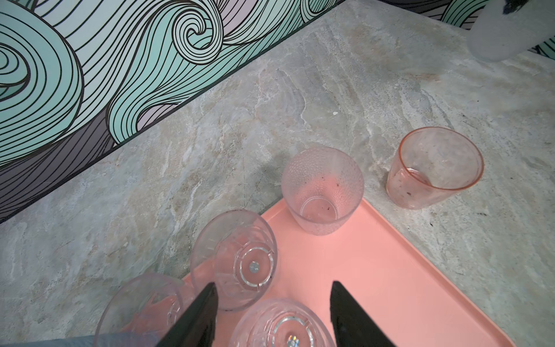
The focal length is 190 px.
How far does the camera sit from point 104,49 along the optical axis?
1.141 ft

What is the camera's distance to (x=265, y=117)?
0.379 metres

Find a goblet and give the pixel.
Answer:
(282,327)

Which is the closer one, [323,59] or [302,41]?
[323,59]

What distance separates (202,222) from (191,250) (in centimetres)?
4.1

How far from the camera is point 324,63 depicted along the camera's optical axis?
420mm

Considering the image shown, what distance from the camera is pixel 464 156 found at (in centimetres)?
20.4

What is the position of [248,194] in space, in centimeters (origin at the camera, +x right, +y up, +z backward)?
(-4.1, -2.7, -31.2)

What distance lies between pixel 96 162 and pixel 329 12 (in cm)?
65.4

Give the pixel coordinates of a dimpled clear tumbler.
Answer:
(323, 192)

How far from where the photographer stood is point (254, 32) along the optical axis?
18.73 inches

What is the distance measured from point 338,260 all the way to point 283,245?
72 millimetres

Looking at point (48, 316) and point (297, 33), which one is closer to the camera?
point (48, 316)

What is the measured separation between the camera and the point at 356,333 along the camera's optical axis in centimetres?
6.6

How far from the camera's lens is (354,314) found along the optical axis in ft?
0.233

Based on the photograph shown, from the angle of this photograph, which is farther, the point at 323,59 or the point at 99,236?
the point at 323,59

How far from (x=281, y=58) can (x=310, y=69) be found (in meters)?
0.080

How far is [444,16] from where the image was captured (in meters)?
0.458

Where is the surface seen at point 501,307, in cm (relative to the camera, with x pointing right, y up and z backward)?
(23.4, -12.5, -19.9)
